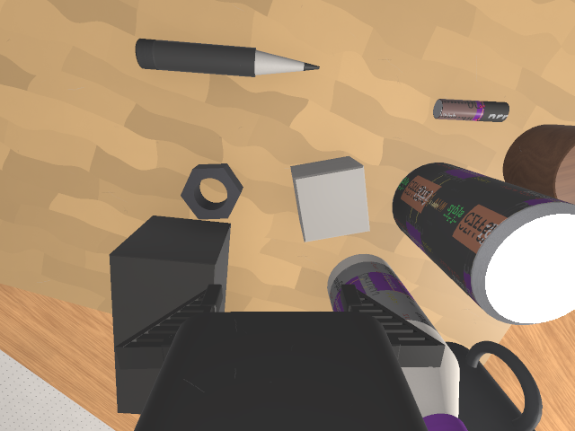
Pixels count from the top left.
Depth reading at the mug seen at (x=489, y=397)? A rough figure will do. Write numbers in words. two hundred fifty-six millimetres
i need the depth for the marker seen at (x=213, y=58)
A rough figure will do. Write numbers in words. two hundred fourteen millimetres
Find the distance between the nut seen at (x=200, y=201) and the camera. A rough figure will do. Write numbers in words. two hundred fifty millimetres
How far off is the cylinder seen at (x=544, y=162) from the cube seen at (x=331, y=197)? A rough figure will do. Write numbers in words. one hundred forty-eight millimetres
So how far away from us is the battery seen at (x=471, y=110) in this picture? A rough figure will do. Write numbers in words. two hundred thirty-five millimetres
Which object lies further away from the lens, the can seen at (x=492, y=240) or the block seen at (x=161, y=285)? the block
